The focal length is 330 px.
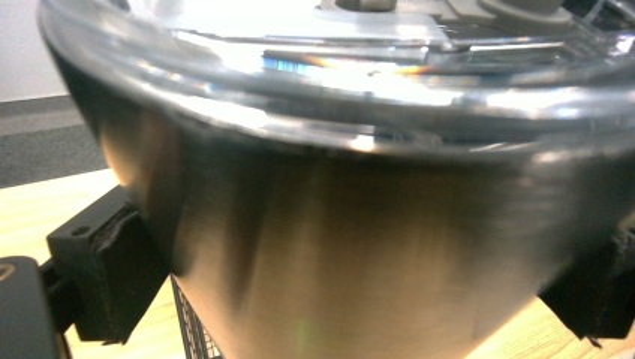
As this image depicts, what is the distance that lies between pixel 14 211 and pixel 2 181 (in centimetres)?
116.6

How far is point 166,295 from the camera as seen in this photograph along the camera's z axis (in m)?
0.29

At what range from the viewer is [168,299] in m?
0.28

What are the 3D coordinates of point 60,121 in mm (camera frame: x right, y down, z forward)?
(-1151, -260, 1444)

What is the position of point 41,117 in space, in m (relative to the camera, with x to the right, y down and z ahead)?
(-1.249, -0.282, 1.456)

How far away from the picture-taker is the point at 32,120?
1.43m

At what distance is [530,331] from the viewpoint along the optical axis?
293mm

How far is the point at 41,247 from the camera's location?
12.25 inches

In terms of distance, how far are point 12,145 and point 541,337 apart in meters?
1.78

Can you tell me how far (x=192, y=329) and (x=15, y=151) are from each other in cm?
151.2

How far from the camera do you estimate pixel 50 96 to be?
1.47 m

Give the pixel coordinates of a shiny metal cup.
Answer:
(360, 225)

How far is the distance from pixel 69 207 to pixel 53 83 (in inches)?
59.19

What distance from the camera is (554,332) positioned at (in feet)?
0.96

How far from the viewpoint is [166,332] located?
0.27m
